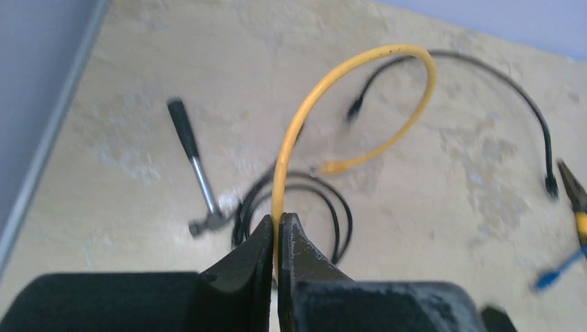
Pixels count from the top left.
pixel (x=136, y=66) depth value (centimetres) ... 37.2
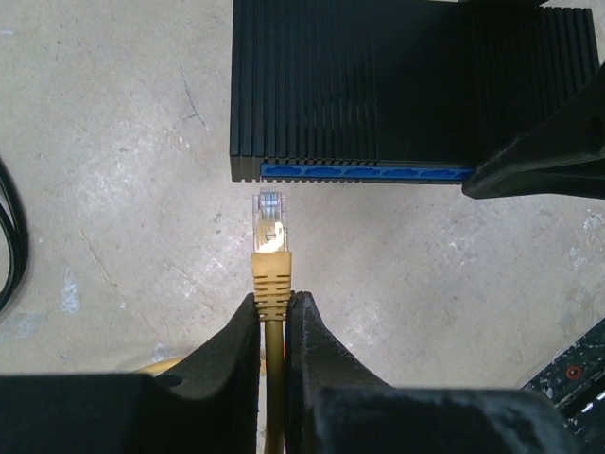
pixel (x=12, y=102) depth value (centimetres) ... 24.0
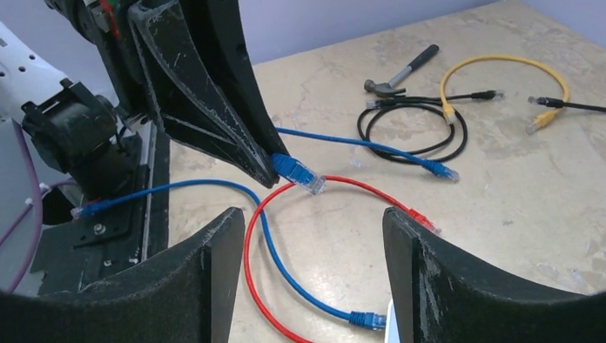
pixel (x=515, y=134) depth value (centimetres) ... 48.2
